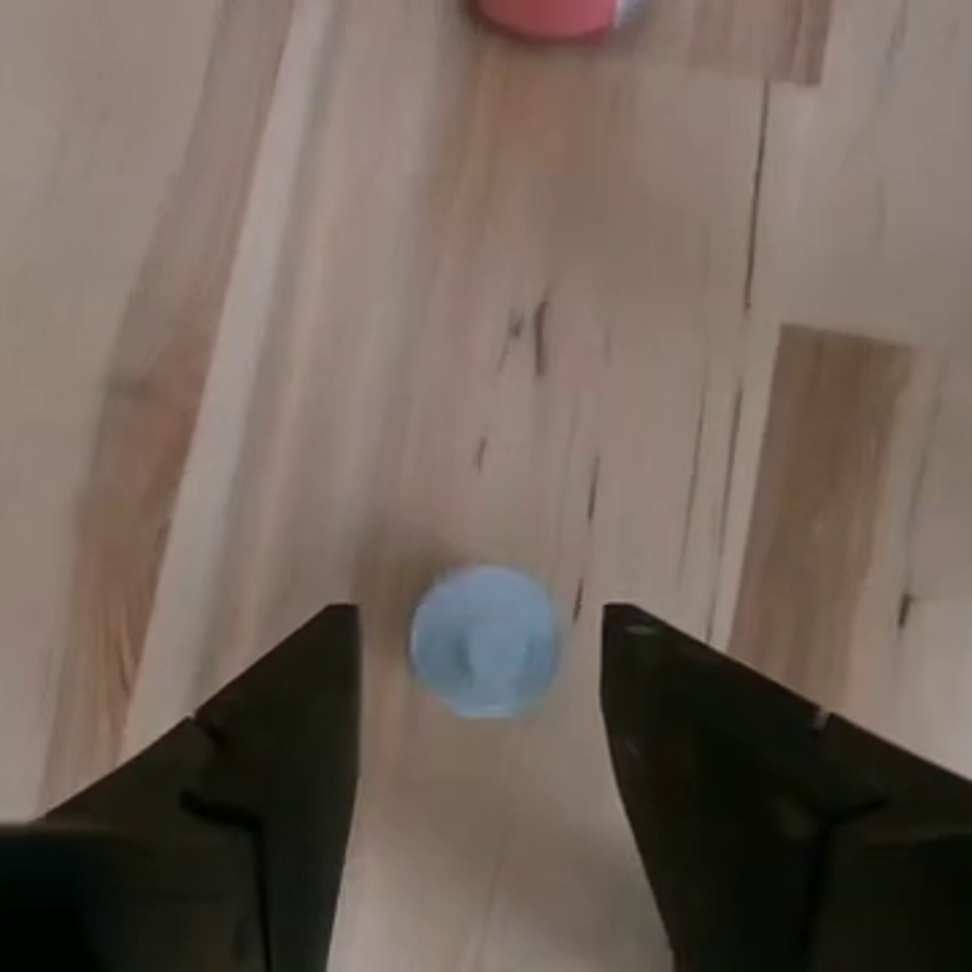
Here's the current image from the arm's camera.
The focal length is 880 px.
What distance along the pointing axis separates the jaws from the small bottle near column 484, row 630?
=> 1.2 centimeters
